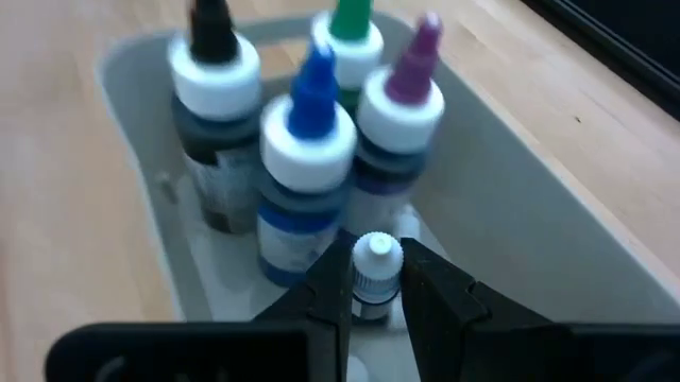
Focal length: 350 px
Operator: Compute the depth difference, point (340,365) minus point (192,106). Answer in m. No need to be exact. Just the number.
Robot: -0.05
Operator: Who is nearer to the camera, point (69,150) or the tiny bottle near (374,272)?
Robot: tiny bottle near (374,272)
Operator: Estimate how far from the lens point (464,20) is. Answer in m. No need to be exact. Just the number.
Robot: 0.35
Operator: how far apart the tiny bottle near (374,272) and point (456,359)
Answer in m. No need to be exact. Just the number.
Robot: 0.03
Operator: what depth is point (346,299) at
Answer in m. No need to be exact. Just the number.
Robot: 0.07
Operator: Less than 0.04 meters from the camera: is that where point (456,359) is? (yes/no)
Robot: no
